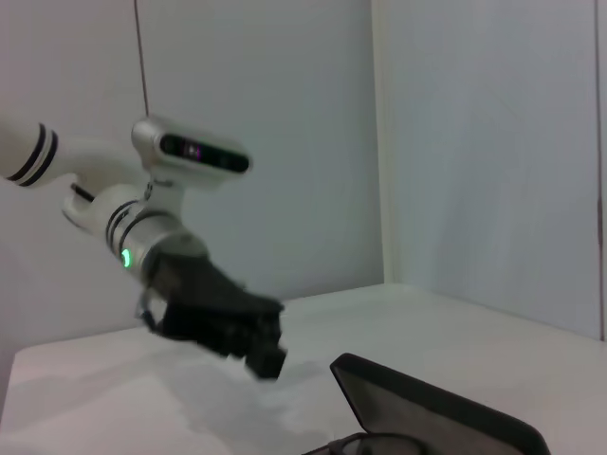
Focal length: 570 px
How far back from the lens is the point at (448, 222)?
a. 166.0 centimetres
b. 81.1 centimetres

b

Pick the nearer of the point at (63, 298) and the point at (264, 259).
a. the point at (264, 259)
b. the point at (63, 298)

b

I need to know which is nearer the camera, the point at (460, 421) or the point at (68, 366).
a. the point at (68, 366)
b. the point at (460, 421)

b

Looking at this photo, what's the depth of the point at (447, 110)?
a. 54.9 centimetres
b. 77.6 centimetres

b

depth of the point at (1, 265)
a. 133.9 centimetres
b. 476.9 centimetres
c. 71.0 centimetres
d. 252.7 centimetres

c

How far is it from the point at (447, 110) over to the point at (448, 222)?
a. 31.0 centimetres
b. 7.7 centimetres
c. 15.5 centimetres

c

